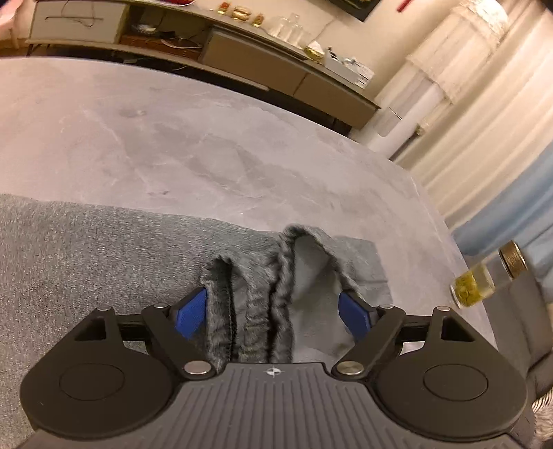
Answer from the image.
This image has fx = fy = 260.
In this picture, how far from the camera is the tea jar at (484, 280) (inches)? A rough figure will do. About 14 in.
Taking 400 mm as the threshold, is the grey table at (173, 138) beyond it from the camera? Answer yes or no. no
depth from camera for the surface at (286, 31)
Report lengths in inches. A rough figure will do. The surface at (286, 31) sits about 49 in away.
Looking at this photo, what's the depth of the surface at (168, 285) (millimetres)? The surface at (168, 285) sits about 150 mm away.
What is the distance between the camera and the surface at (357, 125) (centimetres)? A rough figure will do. 170 cm.
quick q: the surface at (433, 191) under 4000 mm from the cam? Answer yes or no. yes
